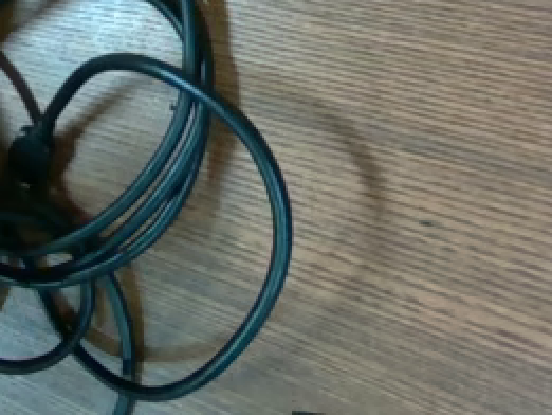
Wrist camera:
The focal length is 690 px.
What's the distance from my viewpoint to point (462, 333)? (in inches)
about 9 in
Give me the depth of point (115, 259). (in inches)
about 9 in
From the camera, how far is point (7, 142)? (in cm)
about 26 cm
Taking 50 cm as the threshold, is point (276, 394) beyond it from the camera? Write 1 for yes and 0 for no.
0
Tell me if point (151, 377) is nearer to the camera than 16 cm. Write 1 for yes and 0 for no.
0
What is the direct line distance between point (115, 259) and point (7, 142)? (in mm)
about 72 mm
